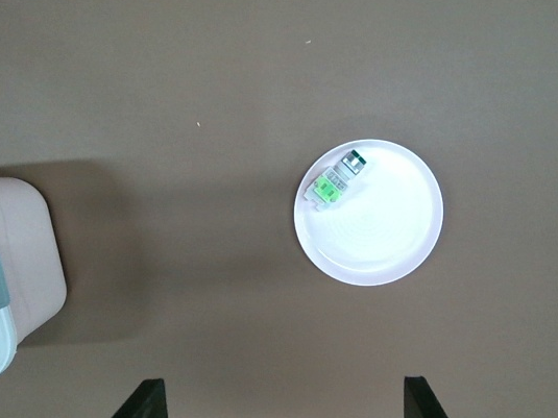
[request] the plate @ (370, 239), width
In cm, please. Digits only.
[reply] 18.4
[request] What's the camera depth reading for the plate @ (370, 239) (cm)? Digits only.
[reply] 51.9
